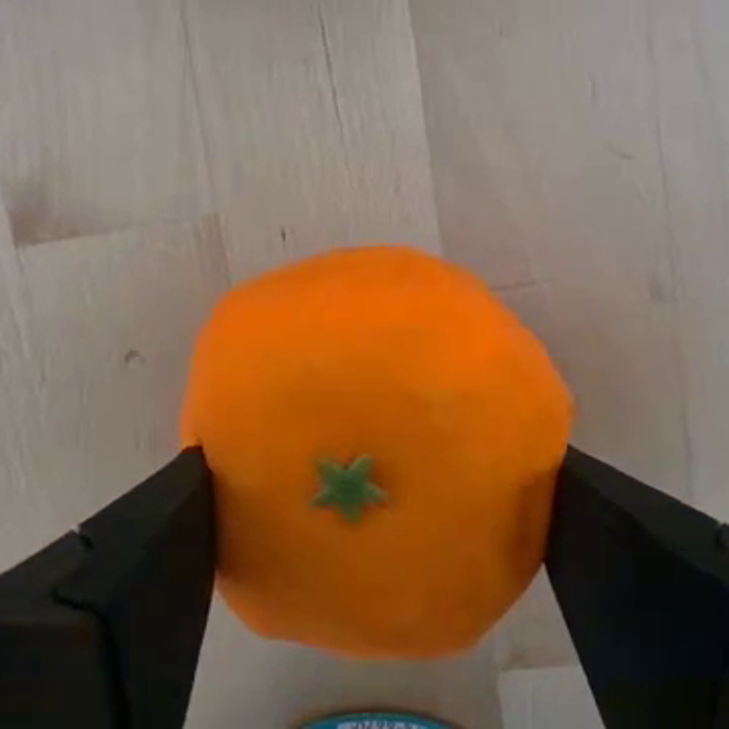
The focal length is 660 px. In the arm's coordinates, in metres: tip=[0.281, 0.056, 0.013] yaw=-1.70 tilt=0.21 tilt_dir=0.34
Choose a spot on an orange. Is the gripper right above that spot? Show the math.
Orange: at (375, 444)
Where the gripper would land: (384, 470)
Gap right in the image ~ -0.001 m
Gap up in the image ~ 0.009 m
Image right, in the arm's axes = (cos(yaw), sin(yaw)) = (cos(-1.70), sin(-1.70)) = (-0.129, -0.992)
Image up, in the arm's axes = (-sin(yaw), cos(yaw)) = (0.992, -0.129)
Move = gap right * image right + gap up * image up = -0.001 * (-0.129, -0.992) + 0.009 * (0.992, -0.129) = (0.009, 0.000) m
New position = tip + move = (0.281, 0.056) + (0.009, 0.000) = (0.290, 0.056) m
Distance to move = sqrt(0.009**2 + 0.000**2) = 0.009 m
Lined up (within 0.02 m)? 0.009 < 0.02, so yes
